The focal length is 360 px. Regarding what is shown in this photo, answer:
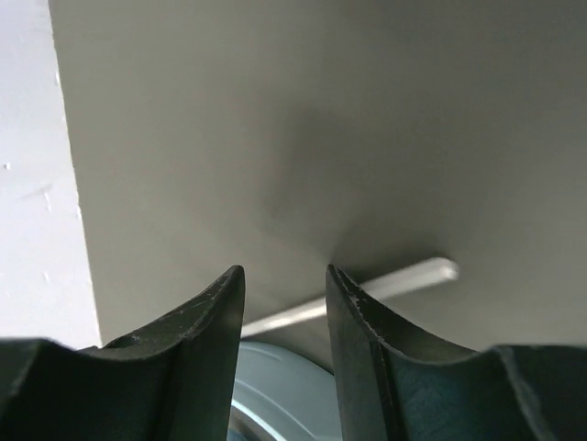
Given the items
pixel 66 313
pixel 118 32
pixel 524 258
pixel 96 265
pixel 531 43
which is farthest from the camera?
pixel 66 313

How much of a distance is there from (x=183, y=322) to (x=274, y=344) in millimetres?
125

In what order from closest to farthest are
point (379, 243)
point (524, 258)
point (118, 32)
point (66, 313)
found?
point (524, 258) → point (379, 243) → point (118, 32) → point (66, 313)

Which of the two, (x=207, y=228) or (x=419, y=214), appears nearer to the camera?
(x=419, y=214)

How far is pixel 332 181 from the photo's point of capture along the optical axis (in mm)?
132

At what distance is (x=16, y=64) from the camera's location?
0.641 ft

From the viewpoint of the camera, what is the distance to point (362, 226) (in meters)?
0.133

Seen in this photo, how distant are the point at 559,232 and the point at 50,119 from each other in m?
0.270

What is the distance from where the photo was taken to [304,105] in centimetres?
12.5

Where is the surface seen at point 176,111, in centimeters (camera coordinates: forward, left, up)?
(16.4, 5.4, 5.1)

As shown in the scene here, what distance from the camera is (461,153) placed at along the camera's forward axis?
102 mm

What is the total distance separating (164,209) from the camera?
206mm

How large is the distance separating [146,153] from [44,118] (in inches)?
3.42

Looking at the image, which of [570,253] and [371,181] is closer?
[570,253]

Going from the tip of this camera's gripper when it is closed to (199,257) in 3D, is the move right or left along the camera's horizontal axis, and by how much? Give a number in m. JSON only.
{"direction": "left", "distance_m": 0.050}

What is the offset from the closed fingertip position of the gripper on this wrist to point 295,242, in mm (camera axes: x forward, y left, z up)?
(7, -5, 12)

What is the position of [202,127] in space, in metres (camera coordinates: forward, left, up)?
(0.159, 0.041, 0.043)

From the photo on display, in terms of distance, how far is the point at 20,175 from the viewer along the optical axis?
0.232 meters

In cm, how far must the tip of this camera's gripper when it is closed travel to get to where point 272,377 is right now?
6.2

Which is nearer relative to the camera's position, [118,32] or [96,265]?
[118,32]

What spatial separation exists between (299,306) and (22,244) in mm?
224

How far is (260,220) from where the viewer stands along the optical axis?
16.4 centimetres

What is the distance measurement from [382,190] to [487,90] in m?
0.043

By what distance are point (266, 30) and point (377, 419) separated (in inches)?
4.65

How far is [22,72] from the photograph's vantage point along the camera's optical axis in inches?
7.86

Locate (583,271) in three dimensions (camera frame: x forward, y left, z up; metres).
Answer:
(0.097, -0.080, -0.013)

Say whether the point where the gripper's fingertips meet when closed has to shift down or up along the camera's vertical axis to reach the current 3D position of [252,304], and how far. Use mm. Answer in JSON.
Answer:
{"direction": "down", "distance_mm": 24}
